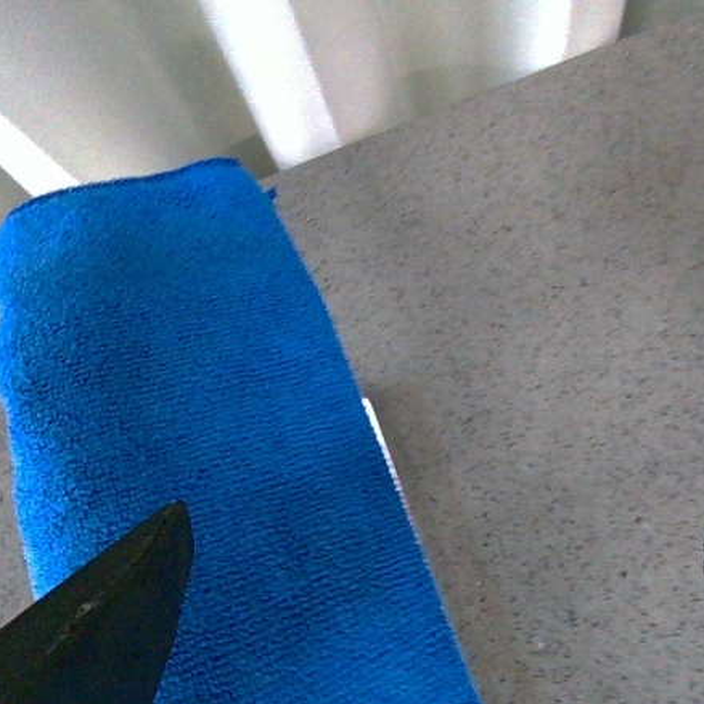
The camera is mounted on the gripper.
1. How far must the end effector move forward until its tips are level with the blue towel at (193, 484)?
6.8 centimeters
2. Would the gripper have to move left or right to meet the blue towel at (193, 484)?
left
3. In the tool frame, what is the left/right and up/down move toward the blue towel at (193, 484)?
left by 6.3 centimeters / down by 4.4 centimeters
